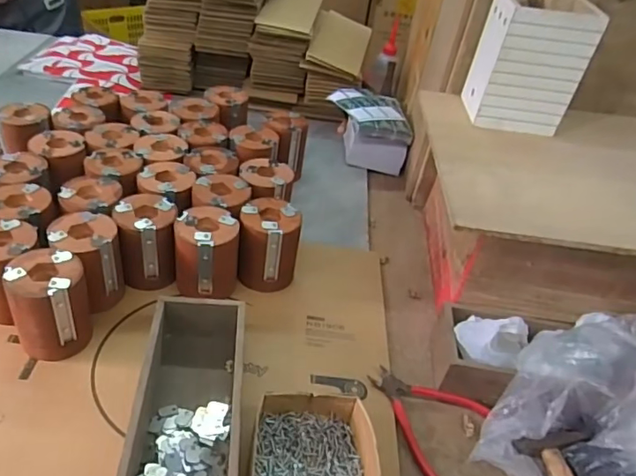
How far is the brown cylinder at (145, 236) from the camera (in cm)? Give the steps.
Edge pixels: (144, 194), (144, 290)
Real span ≈ 12.5 cm
Span in the image = 290 − 194 = 96 px
Focal length ≈ 520 px
Depth = focal length × real span / span in the image = 520 × 12.5 / 96 = 67.7 cm
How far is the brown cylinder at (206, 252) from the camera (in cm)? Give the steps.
Edge pixels: (206, 206), (206, 298)
Real span ≈ 11.8 cm
Span in the image = 298 − 206 = 92 px
Depth = focal length × real span / span in the image = 520 × 11.8 / 92 = 66.7 cm
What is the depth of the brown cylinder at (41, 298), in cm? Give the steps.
Edge pixels: (49, 248), (49, 362)
Real span ≈ 12.7 cm
Span in the image = 362 − 248 = 114 px
Depth = focal length × real span / span in the image = 520 × 12.7 / 114 = 57.9 cm
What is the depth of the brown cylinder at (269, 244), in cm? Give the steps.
Edge pixels: (271, 197), (268, 292)
Real span ≈ 12.7 cm
Span in the image = √((271 − 268)² + (292 − 197)²) = 95 px
Depth = focal length × real span / span in the image = 520 × 12.7 / 95 = 69.5 cm
